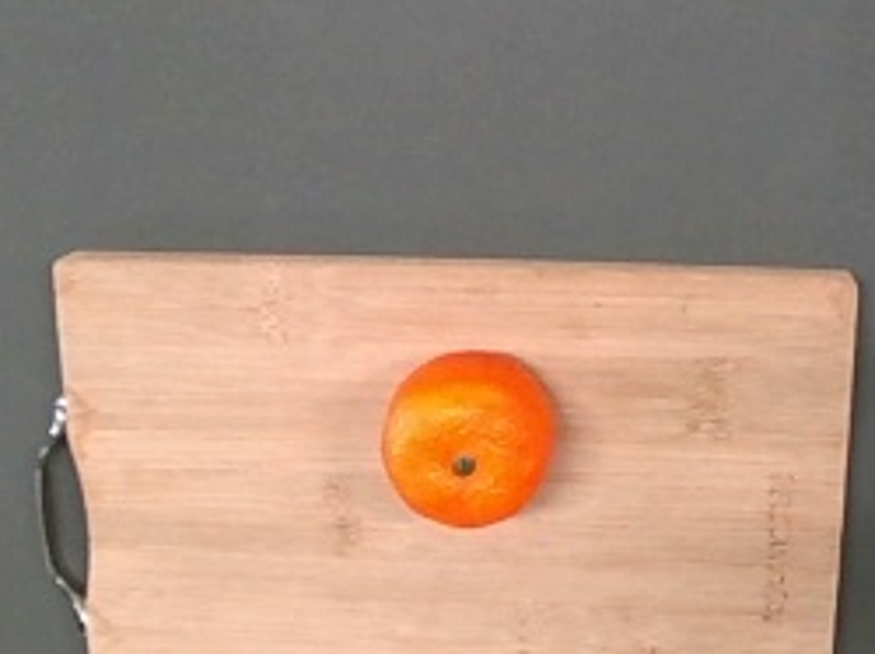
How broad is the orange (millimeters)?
66 millimetres
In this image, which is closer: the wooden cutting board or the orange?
the orange
